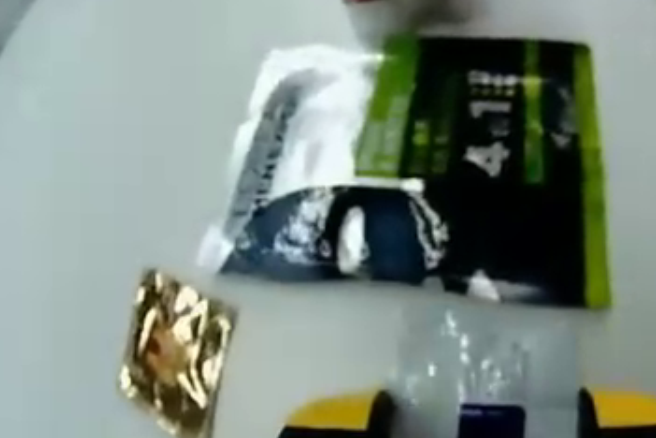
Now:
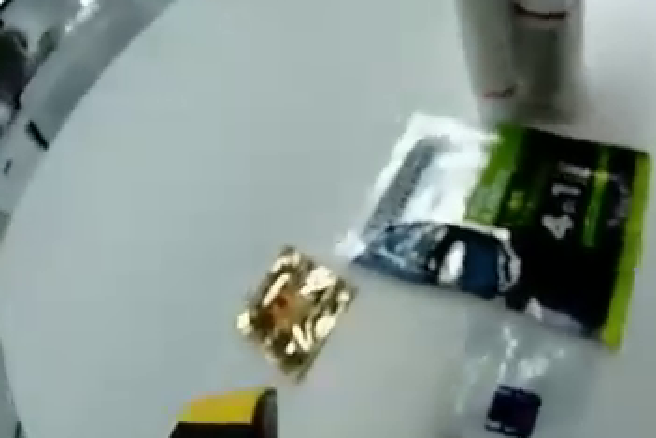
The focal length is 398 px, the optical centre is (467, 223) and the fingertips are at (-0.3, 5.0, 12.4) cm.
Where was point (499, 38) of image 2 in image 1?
out of view
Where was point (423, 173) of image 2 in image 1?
[289, 123]
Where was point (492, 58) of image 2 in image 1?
out of view
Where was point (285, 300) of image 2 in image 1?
[158, 343]
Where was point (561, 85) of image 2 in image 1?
out of view
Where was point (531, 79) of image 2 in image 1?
out of view
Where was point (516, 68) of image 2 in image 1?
out of view
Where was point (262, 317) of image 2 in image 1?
[142, 371]
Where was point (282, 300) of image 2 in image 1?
[155, 343]
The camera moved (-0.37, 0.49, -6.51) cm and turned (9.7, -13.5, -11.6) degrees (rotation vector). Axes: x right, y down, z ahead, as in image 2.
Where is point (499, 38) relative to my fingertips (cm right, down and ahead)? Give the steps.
Same point in image 1: out of view, so can't triangulate
Depth by eye: about 19.1 cm
Right of the camera: about 1.7 cm
Down from the camera: about -9.6 cm
From the fingertips = (right, down, depth) - fingertips = (1.7, -9.6, 19.1) - (-0.3, 5.0, 12.4) = (2.0, -14.6, 6.7) cm
Would closing now pinch that exact spot? no
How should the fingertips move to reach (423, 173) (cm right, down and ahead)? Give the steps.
Same point in image 1: (289, 123)
Lens distortion: too large to triangulate
Depth by eye: about 24.3 cm
Right of the camera = (x - centre x) * depth / focal length = (423 - 467) * 24.3 / 398 = -2.7 cm
Down from the camera = (y - centre y) * depth / focal length = (173 - 223) * 24.3 / 398 = -3.1 cm
From the fingertips = (right, down, depth) - fingertips = (-2.7, -3.1, 24.3) - (-0.3, 5.0, 12.4) = (-2.4, -8.1, 11.9) cm
Would closing now pinch that exact spot? no
